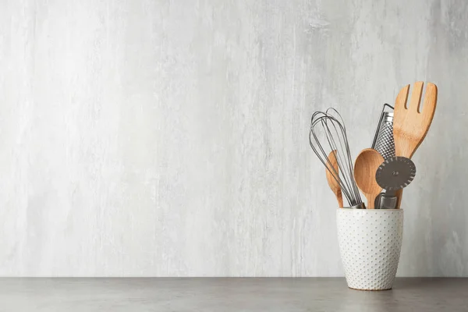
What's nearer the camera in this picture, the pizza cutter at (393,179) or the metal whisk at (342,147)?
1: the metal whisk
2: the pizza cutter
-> 2
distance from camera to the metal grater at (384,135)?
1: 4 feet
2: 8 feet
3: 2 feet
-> 1
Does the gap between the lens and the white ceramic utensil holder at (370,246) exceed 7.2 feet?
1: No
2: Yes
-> 1
